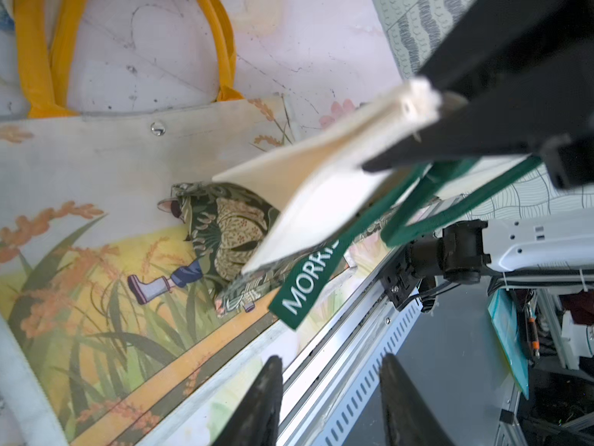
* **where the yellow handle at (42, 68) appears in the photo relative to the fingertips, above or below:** above
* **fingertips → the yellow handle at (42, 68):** 28.9 centimetres
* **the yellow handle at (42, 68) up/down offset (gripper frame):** up by 9.8 centimetres
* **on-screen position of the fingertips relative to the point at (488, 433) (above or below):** above
